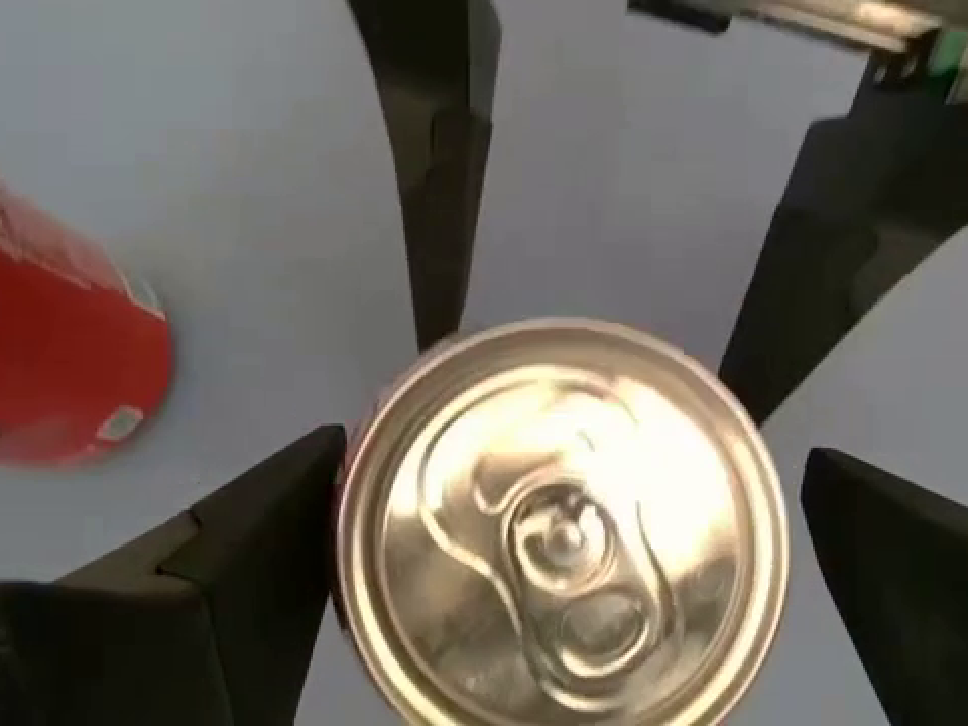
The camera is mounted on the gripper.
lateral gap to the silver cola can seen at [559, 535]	Left by 7 millimetres.
